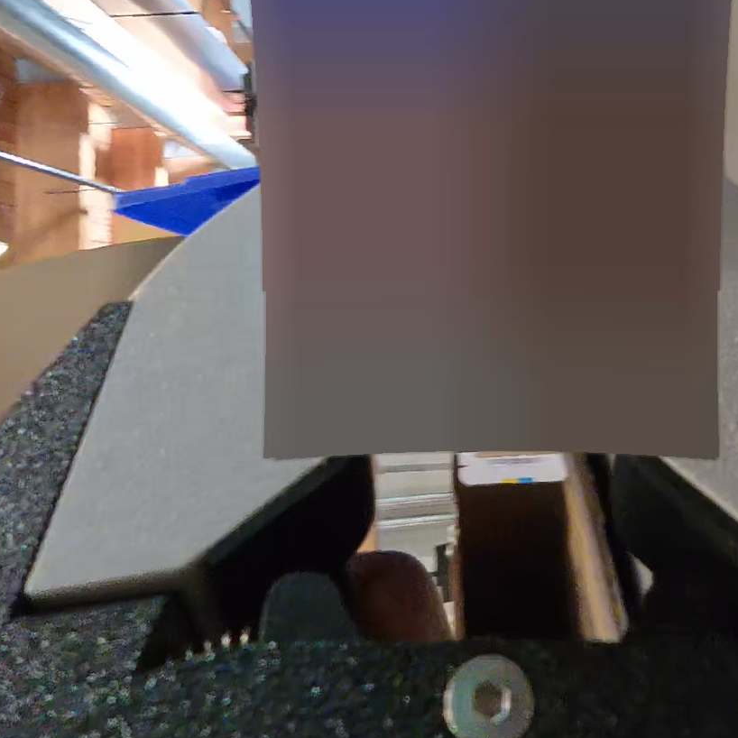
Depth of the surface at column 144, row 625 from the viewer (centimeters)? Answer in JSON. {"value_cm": 6.8}
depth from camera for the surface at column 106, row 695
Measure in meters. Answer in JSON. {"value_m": 0.064}
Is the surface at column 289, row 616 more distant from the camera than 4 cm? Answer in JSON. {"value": true}
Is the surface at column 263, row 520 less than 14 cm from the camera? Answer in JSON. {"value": true}
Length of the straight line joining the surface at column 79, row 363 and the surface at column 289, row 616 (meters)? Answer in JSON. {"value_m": 0.042}
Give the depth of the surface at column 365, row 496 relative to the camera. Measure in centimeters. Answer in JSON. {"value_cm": 8.3}
